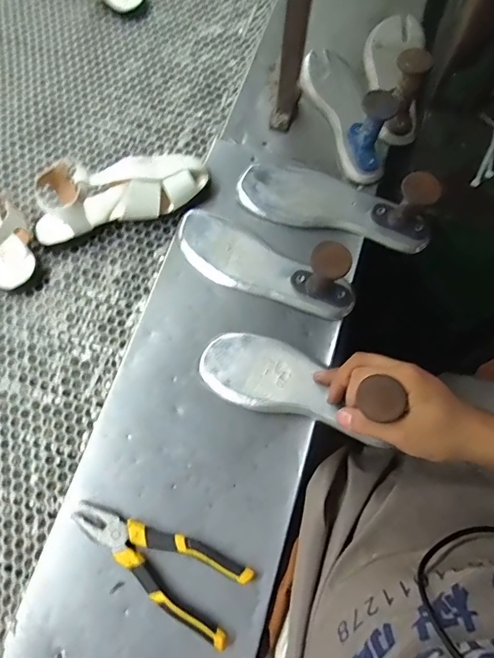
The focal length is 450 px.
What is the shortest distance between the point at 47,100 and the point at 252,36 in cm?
35.8

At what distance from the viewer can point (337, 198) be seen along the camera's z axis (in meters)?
0.616

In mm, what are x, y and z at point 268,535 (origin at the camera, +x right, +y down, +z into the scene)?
(23, 226, 488)

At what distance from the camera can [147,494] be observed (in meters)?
0.497

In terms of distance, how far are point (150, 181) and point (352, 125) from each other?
0.993 feet

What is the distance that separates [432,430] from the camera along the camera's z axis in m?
0.413

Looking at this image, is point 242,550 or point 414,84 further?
point 414,84

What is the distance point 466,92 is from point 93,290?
60.7 cm

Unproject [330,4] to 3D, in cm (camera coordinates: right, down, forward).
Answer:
(14.2, -55.5, 76.2)

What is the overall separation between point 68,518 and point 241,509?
18.9cm

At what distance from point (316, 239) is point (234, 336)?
0.614ft

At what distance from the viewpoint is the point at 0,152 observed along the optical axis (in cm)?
69.1

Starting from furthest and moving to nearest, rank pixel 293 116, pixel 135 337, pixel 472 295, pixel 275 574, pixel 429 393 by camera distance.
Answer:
pixel 472 295, pixel 293 116, pixel 135 337, pixel 275 574, pixel 429 393

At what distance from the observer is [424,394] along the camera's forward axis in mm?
417

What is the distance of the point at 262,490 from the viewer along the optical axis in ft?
1.647

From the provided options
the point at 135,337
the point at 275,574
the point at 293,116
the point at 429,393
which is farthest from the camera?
the point at 293,116

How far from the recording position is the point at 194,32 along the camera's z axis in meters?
0.772

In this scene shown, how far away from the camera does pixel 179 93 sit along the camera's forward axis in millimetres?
724

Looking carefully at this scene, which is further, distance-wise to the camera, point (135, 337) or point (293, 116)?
point (293, 116)

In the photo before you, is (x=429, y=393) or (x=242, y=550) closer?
(x=429, y=393)

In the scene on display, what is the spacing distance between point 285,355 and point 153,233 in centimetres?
26.6

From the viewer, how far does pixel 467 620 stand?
325 millimetres

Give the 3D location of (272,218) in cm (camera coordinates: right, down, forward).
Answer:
(3.4, -15.1, 60.9)
